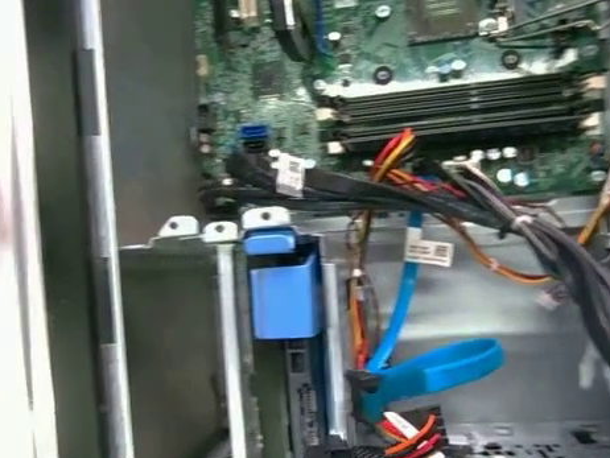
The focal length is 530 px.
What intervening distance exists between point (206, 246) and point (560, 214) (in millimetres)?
214

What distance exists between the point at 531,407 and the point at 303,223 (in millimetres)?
184

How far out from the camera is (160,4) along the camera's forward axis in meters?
0.292

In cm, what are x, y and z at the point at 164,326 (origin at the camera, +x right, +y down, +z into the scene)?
(-7.2, 5.0, 26.4)

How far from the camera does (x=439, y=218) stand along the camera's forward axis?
27.8cm

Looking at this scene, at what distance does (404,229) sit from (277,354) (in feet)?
0.545

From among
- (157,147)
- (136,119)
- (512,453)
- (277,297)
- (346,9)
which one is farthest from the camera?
(346,9)

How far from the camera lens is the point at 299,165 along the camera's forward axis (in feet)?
0.837

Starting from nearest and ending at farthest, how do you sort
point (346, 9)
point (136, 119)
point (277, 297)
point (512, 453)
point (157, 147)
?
1. point (277, 297)
2. point (136, 119)
3. point (157, 147)
4. point (512, 453)
5. point (346, 9)

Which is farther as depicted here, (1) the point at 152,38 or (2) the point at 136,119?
(1) the point at 152,38

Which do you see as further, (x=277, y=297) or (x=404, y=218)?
(x=404, y=218)

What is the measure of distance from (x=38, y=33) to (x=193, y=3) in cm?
17.8

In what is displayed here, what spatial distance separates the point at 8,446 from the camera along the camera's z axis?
0.384 meters

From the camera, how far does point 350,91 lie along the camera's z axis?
0.331 metres

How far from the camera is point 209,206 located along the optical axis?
0.332 metres

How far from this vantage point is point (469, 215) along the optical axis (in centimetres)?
26.1

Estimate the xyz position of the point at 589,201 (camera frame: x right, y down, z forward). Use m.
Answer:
(0.167, -0.016, 0.306)

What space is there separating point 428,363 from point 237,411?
0.082 metres

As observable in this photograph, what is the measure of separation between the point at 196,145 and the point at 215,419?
0.172 meters

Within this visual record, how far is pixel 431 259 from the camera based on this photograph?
280 mm

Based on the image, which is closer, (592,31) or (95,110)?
(95,110)

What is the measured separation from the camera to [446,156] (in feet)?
1.021

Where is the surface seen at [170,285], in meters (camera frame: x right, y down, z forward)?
(-0.072, 0.031, 0.281)
